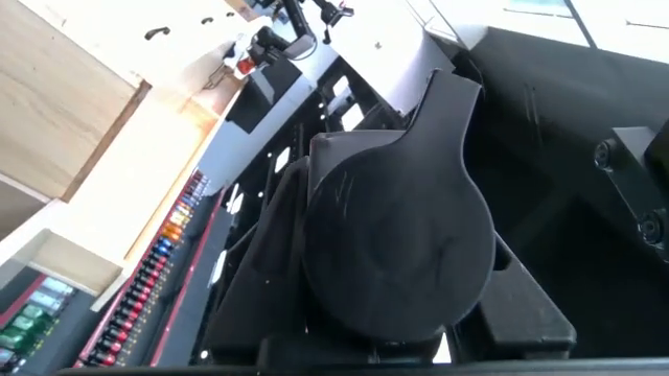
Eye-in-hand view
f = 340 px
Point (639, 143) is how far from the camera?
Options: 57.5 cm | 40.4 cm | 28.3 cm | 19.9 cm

19.9 cm

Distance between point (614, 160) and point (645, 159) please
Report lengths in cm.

1.8 cm

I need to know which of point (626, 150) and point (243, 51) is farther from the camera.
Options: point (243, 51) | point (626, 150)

point (243, 51)

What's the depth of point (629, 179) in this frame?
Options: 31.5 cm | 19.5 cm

19.5 cm

